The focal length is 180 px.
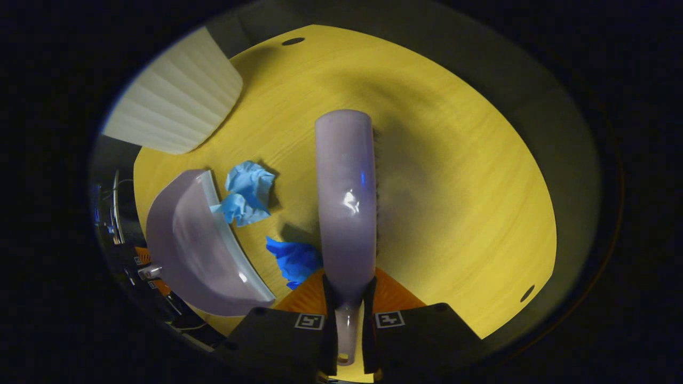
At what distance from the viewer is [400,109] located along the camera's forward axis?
0.157m

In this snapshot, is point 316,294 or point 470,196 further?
point 470,196

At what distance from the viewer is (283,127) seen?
0.168 metres

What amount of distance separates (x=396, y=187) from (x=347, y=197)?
0.077 metres

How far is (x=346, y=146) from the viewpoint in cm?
9.3

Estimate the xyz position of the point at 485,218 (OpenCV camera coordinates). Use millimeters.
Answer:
(165, 30, 145)

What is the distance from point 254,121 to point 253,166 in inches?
2.82

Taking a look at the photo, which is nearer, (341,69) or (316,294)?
(316,294)

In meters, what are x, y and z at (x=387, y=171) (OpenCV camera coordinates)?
(0.042, -0.027, 0.157)

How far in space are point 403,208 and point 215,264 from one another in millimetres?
253

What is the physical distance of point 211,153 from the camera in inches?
7.02

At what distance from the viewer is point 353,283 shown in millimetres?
104

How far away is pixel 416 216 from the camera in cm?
15.2

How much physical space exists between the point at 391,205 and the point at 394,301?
0.318 feet

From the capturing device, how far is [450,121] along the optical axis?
15.0 cm

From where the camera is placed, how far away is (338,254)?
103 millimetres

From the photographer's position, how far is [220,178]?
17.3cm

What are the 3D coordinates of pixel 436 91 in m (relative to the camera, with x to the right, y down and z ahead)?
(0.118, -0.151, 0.153)

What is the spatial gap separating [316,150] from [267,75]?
214mm

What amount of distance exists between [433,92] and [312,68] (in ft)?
0.532
